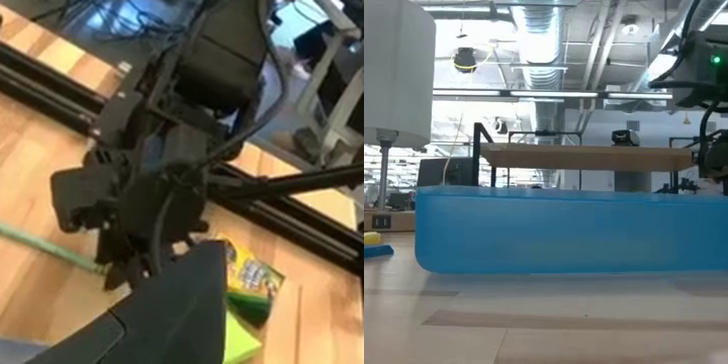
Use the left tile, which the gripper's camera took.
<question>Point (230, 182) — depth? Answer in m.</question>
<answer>0.801 meters</answer>
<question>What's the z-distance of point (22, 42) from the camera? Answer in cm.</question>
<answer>85.0 centimeters</answer>
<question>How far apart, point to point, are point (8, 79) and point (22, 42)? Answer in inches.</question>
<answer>4.4 inches</answer>
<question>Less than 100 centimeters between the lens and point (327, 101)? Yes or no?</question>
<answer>no</answer>
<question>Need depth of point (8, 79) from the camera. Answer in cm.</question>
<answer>76.2 centimeters</answer>
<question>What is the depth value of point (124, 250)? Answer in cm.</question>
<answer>54.0 centimeters</answer>
